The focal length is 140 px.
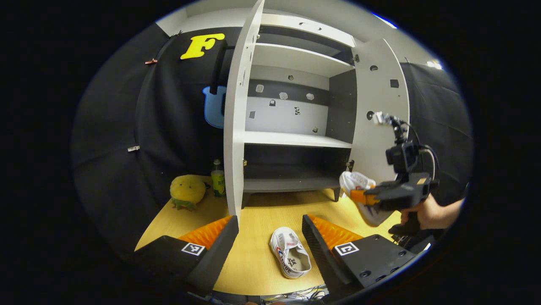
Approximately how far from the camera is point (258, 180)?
1.762 feet

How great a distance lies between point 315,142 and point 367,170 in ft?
0.79

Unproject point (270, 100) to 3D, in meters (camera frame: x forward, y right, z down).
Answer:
(0.676, 0.003, -0.324)

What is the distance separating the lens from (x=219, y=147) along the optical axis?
0.76 metres

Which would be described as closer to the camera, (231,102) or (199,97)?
(231,102)

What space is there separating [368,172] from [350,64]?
590mm

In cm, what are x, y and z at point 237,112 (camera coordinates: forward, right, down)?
(22.2, -5.7, -8.1)

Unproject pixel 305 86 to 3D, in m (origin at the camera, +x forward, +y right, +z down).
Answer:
(0.673, 0.206, -0.443)

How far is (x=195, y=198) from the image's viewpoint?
18.41 inches

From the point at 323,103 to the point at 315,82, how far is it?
158 mm

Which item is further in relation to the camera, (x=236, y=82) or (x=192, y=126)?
(x=192, y=126)

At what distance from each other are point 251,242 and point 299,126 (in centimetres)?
67.8

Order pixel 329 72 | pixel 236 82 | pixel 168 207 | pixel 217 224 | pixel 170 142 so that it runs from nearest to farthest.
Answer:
1. pixel 217 224
2. pixel 236 82
3. pixel 168 207
4. pixel 329 72
5. pixel 170 142

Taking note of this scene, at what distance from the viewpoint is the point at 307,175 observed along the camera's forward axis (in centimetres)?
61.7

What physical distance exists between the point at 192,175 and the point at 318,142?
0.55 meters

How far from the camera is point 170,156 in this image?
28.25 inches

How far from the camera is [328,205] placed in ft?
1.81

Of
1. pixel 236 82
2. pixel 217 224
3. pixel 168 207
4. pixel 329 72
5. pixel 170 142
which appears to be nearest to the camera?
pixel 217 224

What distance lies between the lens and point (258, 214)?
488 millimetres

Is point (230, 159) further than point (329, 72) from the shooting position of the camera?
No

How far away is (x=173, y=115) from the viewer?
2.136 ft

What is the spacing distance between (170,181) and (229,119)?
91.2cm

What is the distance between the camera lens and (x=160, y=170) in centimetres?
72.3
